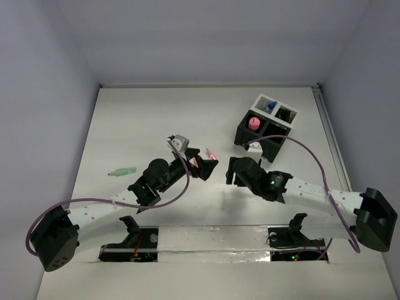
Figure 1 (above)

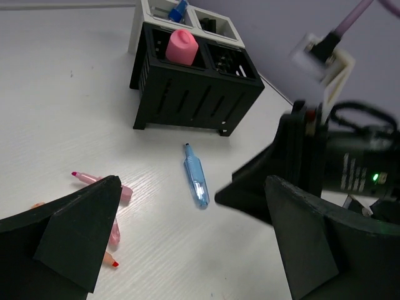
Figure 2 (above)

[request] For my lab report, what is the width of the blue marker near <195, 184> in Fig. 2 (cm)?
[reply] 2.6 centimetres
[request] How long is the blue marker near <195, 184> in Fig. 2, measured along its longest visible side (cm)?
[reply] 11.7 centimetres
